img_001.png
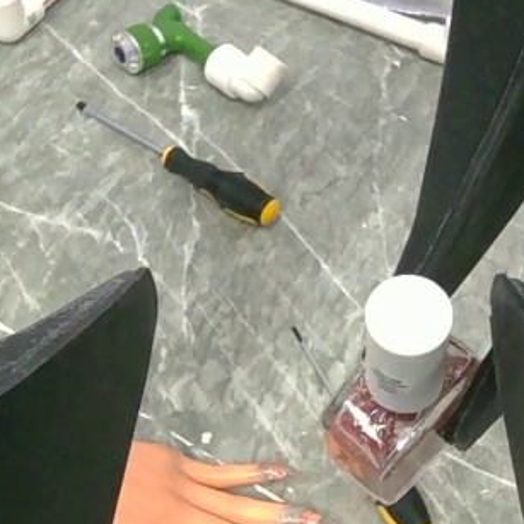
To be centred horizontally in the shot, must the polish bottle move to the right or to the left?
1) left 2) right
1

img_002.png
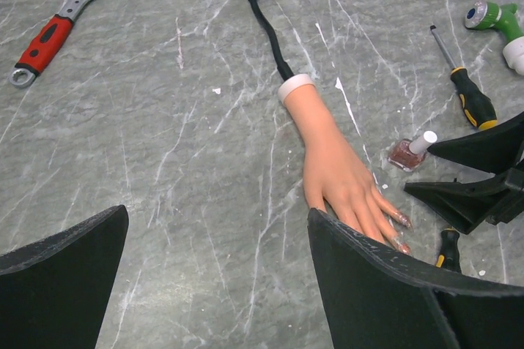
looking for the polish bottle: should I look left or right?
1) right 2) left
1

